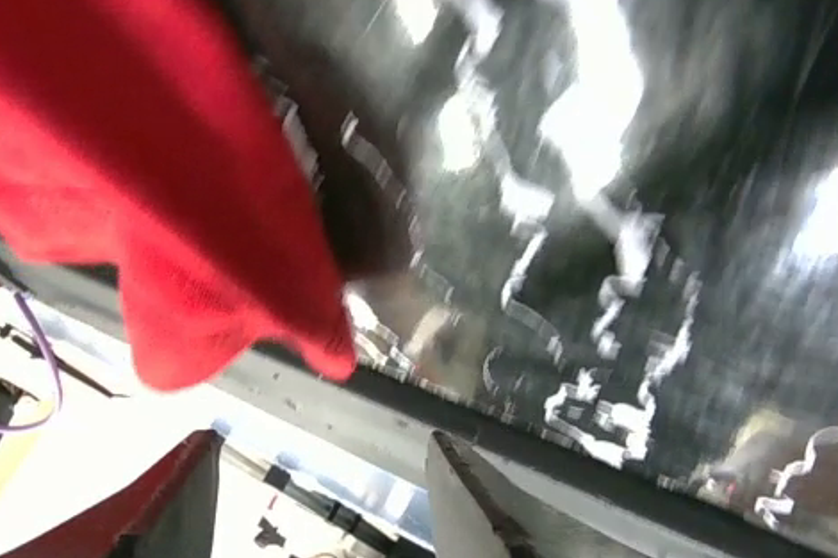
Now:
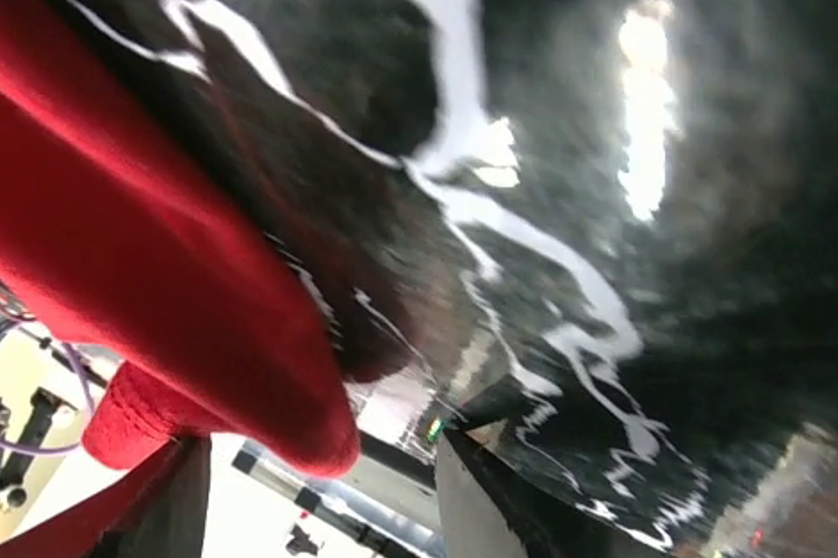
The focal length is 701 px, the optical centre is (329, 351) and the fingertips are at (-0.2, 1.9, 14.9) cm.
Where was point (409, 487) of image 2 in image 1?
[385, 422]
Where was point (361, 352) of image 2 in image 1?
[352, 230]
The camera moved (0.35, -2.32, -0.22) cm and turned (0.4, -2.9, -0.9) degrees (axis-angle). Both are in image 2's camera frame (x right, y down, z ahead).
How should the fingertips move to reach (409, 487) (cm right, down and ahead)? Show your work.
Same point in image 1: (385, 422)
Lens distortion: small
With the camera's turn undone = (385, 422) rotated by (-0.4, 2.9, 0.9) degrees = (420, 428)
Parallax in y = 428 - 487 = -59 px
Pixels from centre = 428 - 351 = 77 px
Depth = (focal length × move down - pixels from centre × move ahead) / parallax = (701 × (-2.32) - 77 × (-0.22)) / (-59) = (-1626.32 - (-16.94)) / (-59) = -1609.38 / (-59) = 27.3 cm
Right of the camera = (x - centre x) × depth / focal length = (409 - 329) × 27.3 / 701 = 3.1 cm
Down from the camera = (y - centre y) × depth / focal length = (487 - 351) × 27.3 / 701 = 5.3 cm
From the fingertips = (right, down, depth) - fingertips = (3.1, 5.3, 27.3) - (-0.2, 1.9, 14.9) = (3.3, 3.4, 12.4) cm
Is that point where the fingertips would close? no
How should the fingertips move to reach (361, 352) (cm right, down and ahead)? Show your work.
Same point in image 1: (352, 230)
Lens distortion: small
With the camera's turn undone = (352, 230) rotated by (-0.4, 2.9, 0.9) degrees = (389, 235)
Parallax in y = 235 - 352 = -117 px
Pixels from centre = 235 - 351 = -116 px
Depth = (focal length × move down - pixels from centre × move ahead) / parallax = (701 × (-2.32) - (-116) × (-0.22)) / (-117) = (-1626.32 - 25.52) / (-117) = -1651.84 / (-117) = 14.1 cm
Right of the camera = (x - centre x) × depth / focal length = (361 - 329) × 14.1 / 701 = 0.6 cm
Down from the camera = (y - centre y) × depth / focal length = (352 - 351) × 14.1 / 701 = 0.0 cm
From the fingertips = (right, down, depth) - fingertips = (0.6, 0.0, 14.1) - (-0.2, 1.9, 14.9) = (0.8, -1.9, -0.8) cm
Is that point where the fingertips would close? maybe
